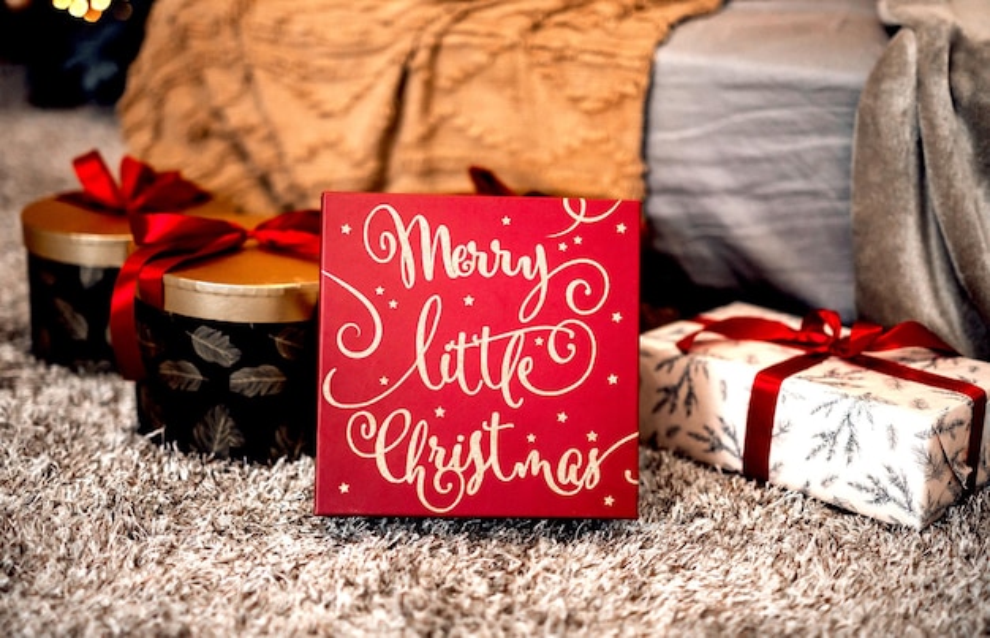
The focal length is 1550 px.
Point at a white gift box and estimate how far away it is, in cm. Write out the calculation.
Position in the image: (819, 418)
Endpoints: (642, 374), (987, 459)
Size in the image = sqrt((987 - 642)^2 + (459 - 374)^2) = 355 px
Real size ≈ 26.1 cm
Depth = focal length * real size / size in the image = 1550 * 26.1 / 355 = 114.0 cm
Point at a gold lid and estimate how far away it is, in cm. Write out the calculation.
Position in the image: (89, 231)
Endpoints: (24, 236), (239, 217)
Size in the image = sqrt((239 - 24)^2 + (236 - 217)^2) = 216 px
Real size ≈ 18.2 cm
Depth = focal length * real size / size in the image = 1550 * 18.2 / 216 = 130.6 cm
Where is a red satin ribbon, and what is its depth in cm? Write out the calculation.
Position in the image: (819, 349)
Endpoints: (677, 345), (984, 393)
Size in the image = sqrt((984 - 677)^2 + (393 - 345)^2) = 311 px
Real size ≈ 24.1 cm
Depth = focal length * real size / size in the image = 1550 * 24.1 / 311 = 120.1 cm
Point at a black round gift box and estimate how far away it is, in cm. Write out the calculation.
Position in the image: (233, 358)
Endpoints: (214, 456), (242, 222)
Size in the image = sqrt((242 - 214)^2 + (456 - 222)^2) = 236 px
Real size ≈ 17.8 cm
Depth = focal length * real size / size in the image = 1550 * 17.8 / 236 = 116.9 cm
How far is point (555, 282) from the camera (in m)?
1.090
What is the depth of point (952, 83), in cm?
125.9
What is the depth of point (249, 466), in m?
1.168
